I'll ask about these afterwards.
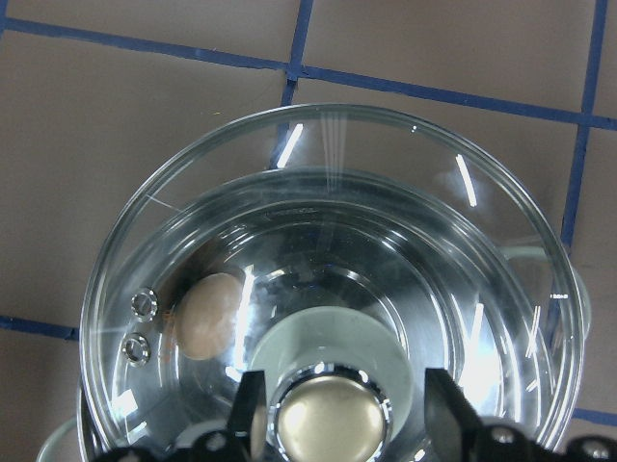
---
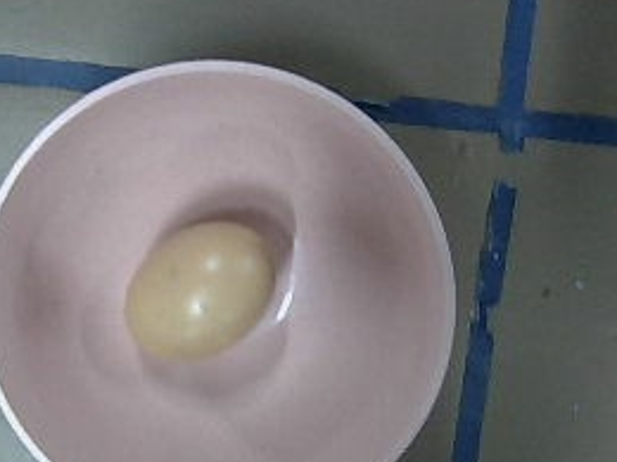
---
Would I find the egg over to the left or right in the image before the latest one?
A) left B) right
A)
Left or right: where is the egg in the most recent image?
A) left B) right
A)
